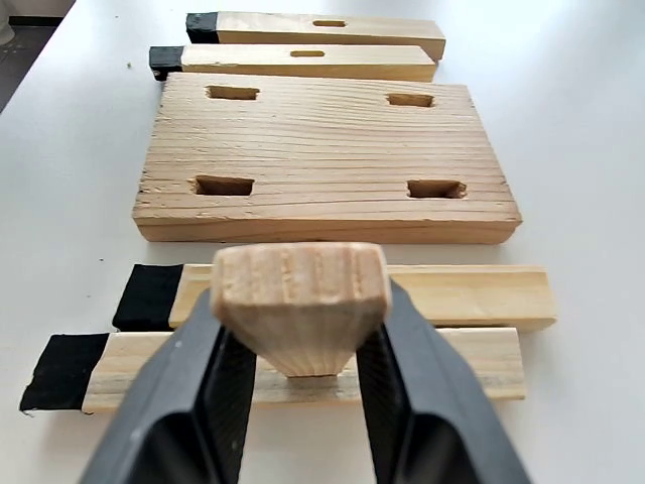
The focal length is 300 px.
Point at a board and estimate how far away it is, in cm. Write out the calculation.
Location: (258, 158)
Edge pixels: (147, 156), (496, 161)
Span in pixels = √((496 − 147)² + (161 − 156)²) = 349 px
Real span ≈ 21.6 cm
Depth = focal length × real span / span in pixels = 300 × 21.6 / 349 = 18.6 cm
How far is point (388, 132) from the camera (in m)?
0.203
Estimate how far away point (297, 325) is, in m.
0.067
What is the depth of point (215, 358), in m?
0.063
